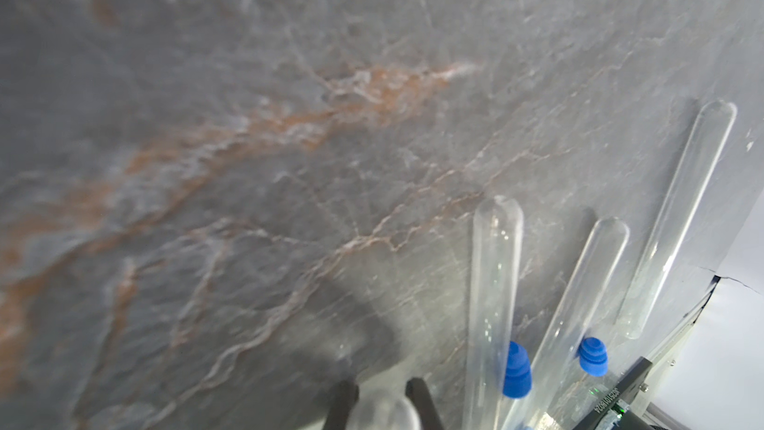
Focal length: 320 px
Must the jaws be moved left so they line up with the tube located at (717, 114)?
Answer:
No
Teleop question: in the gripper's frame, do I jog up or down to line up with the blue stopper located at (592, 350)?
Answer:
Down
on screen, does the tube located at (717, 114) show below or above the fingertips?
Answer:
Above
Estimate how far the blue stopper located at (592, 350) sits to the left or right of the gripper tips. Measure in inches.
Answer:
5.4 in to the right
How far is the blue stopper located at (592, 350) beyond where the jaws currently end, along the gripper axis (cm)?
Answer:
7.8 cm
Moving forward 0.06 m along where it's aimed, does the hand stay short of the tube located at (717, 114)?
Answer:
Yes
